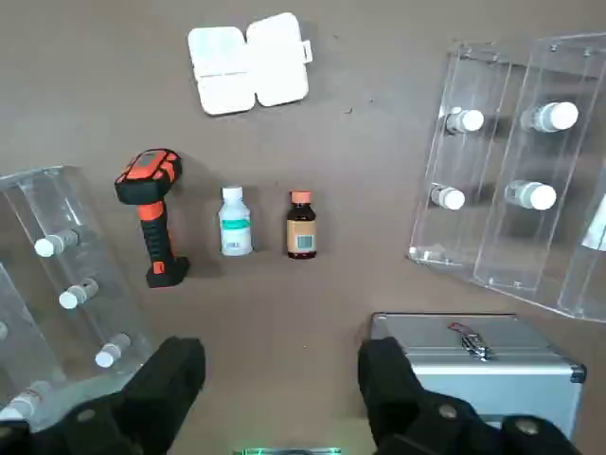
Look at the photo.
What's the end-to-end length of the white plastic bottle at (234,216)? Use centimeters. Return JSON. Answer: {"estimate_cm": 10.0}
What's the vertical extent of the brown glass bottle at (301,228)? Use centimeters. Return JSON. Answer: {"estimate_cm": 4.2}
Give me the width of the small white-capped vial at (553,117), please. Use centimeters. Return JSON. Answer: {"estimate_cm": 3.2}
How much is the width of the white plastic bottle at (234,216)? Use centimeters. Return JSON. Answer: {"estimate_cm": 4.2}
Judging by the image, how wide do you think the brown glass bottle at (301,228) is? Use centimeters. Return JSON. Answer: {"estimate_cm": 4.0}
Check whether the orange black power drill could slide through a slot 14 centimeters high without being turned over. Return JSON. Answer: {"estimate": true}
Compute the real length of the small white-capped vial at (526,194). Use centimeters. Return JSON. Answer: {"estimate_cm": 6.1}
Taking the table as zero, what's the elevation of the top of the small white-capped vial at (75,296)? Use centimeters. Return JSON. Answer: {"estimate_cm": 5.8}
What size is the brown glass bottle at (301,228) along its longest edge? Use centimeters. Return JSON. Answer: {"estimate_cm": 9.8}
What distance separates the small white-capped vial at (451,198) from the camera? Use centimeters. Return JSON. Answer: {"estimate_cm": 50.9}
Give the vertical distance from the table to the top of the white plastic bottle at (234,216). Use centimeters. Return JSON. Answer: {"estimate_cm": 4.3}
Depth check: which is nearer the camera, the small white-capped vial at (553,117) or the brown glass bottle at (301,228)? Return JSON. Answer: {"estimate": "small white-capped vial"}
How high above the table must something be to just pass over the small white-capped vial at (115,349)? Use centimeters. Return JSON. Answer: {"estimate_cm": 6.0}
